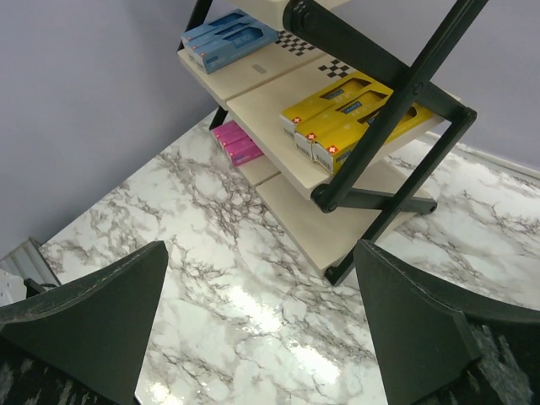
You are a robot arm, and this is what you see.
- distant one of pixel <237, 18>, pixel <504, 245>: pixel <237, 18>
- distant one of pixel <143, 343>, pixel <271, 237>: pixel <271, 237>
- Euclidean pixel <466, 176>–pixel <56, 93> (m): 0.817
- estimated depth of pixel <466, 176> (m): 0.627
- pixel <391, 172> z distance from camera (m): 0.633
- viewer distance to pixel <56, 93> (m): 0.651
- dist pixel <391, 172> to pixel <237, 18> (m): 0.420
